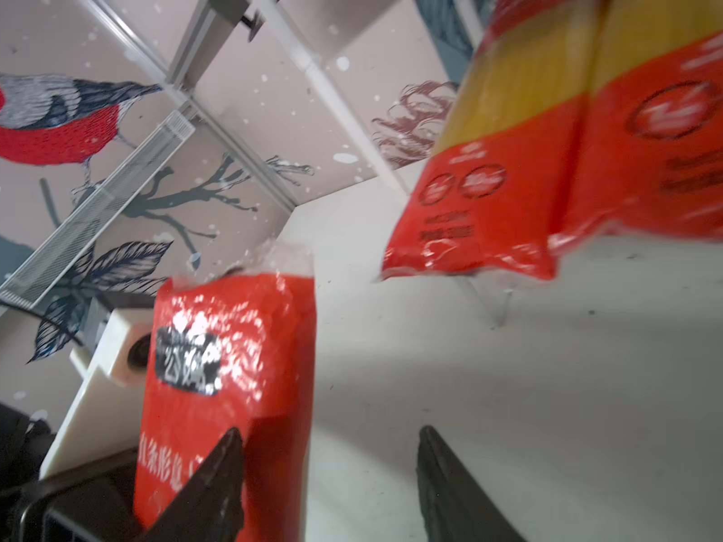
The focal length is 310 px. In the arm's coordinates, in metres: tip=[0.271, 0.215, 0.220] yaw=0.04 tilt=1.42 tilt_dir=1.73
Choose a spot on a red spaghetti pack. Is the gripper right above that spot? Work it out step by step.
Red spaghetti pack: pixel (232, 348)
Spot straight below the gripper: below the picture
Error right in the picture ≈ -0.016 m
Error up in the picture ≈ 0.021 m
Picture right, in the arm's axes = (cos(yaw), sin(yaw)) = (cos(0.04), sin(0.04)) = (0.999, 0.040)
Picture up, in the arm's axes = (-sin(yaw), cos(yaw)) = (-0.040, 0.999)
Move = error right · picture right + error up · picture up = -0.016 · (0.999, 0.040) + 0.021 · (-0.040, 0.999) = (-0.017, 0.020) m
Goal = tip + move = (0.271, 0.215) + (-0.017, 0.020) = (0.254, 0.235) m
Distance to move = √((-0.017)² + 0.020²) = 0.026 m
Lined up (within 0.02 m)? 0.026 ≥ 0.02, so no
